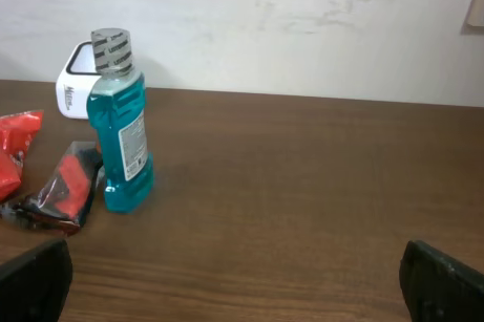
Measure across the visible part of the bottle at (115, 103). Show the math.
Real size ≈ 17.7 cm
Edges: (108, 29), (127, 211)
Size in pixels = √((127 − 108)² + (211 − 29)²) = 183 px
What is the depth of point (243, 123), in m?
0.530
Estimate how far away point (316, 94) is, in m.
0.627
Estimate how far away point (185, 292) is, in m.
0.273
